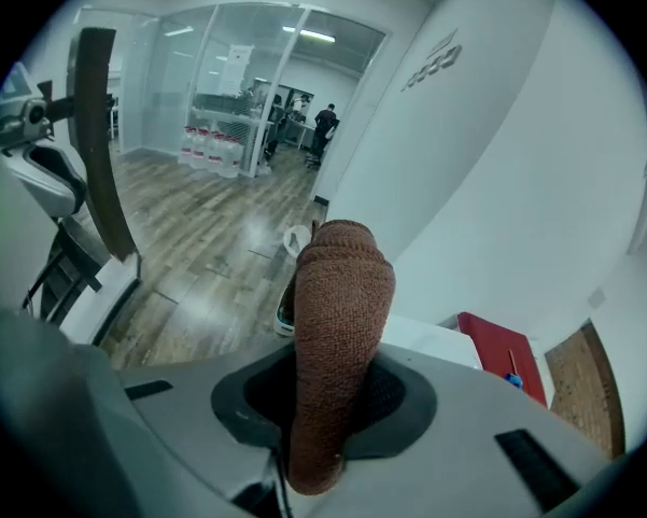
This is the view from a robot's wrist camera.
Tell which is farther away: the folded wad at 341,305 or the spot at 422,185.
It would be the spot at 422,185.
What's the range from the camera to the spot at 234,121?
Roughly 62.8 inches.
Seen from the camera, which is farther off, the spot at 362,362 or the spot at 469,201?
The spot at 469,201.
